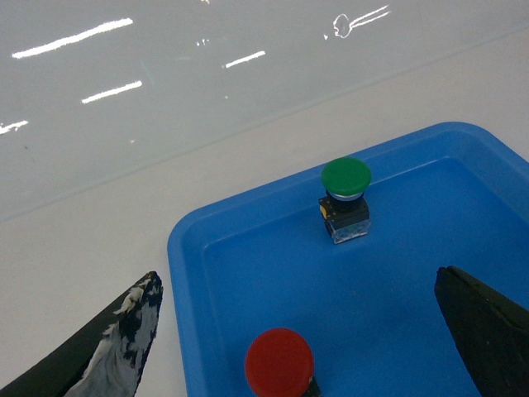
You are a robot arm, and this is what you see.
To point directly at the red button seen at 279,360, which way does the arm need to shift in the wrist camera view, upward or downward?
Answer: down
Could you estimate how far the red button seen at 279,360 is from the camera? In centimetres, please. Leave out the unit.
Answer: 17.8
